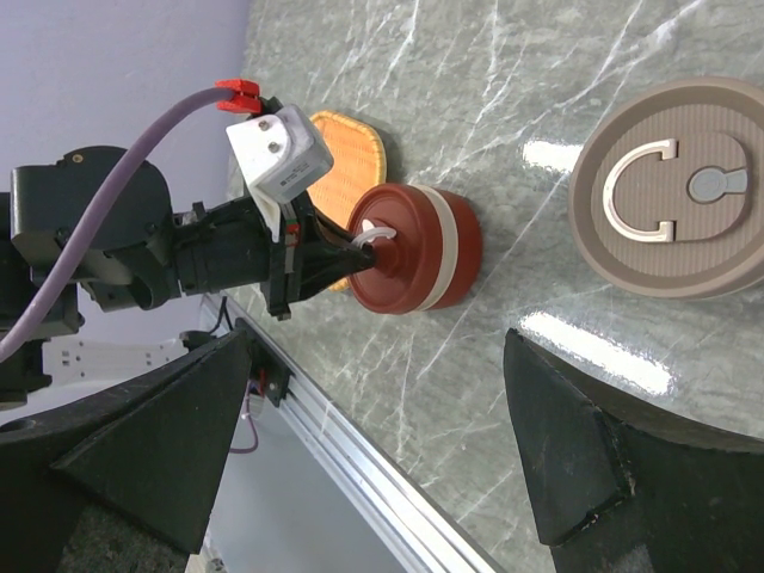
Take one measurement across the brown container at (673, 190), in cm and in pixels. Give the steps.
Actual size ≈ 11.4 cm
Edge pixels: (666, 84), (666, 297)
Apparent size = 297 − 84 = 213 px
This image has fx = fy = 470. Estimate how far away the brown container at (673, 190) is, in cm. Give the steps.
Depth = focal length × actual size ÷ apparent size = 470 × 11.4 ÷ 213 = 25.2 cm
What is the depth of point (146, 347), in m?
0.612
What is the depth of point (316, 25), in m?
0.640
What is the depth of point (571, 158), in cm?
35.7
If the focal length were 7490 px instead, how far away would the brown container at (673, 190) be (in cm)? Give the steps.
Depth = focal length × actual size ÷ apparent size = 7490 × 11.4 ÷ 213 = 400.9 cm
